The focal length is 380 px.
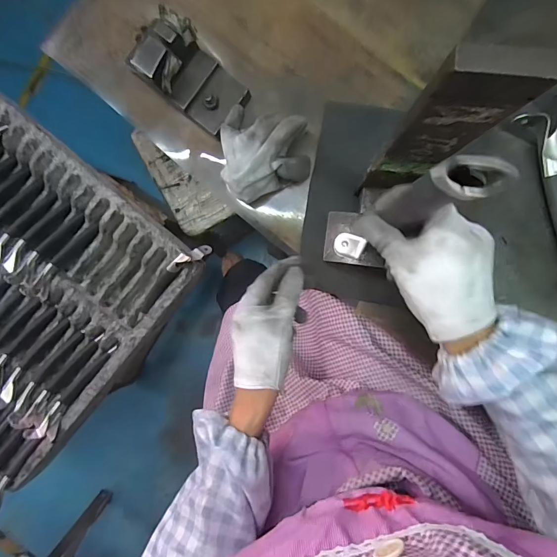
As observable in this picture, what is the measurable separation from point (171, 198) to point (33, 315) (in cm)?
35.7

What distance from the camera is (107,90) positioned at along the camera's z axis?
431 millimetres

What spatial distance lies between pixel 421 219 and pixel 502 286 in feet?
0.642

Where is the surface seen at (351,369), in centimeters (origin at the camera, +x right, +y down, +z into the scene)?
(9.5, 11.8, 48.8)

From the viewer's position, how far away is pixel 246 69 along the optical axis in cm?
42.5

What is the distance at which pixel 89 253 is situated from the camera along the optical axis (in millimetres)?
705

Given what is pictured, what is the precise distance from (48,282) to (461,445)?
27.39 inches

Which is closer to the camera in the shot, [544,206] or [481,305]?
[481,305]

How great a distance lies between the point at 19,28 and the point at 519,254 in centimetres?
181.5

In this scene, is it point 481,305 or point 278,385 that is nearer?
point 481,305

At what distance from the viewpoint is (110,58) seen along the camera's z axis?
0.434 meters

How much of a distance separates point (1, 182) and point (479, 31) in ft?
2.650

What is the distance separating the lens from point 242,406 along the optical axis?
13.40 inches

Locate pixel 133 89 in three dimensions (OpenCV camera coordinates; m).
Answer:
(-0.168, -0.219, 0.437)

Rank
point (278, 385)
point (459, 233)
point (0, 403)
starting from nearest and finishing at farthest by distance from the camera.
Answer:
1. point (459, 233)
2. point (278, 385)
3. point (0, 403)

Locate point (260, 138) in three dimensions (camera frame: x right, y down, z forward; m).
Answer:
(-0.017, -0.136, 0.367)

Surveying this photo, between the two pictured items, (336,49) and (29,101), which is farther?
(29,101)

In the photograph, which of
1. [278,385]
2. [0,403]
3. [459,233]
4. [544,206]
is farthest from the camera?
[0,403]

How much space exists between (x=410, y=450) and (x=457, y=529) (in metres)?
0.145

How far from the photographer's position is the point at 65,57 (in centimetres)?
43.1

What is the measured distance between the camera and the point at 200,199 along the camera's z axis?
83.5cm

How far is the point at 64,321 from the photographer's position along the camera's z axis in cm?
71.3

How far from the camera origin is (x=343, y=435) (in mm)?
404
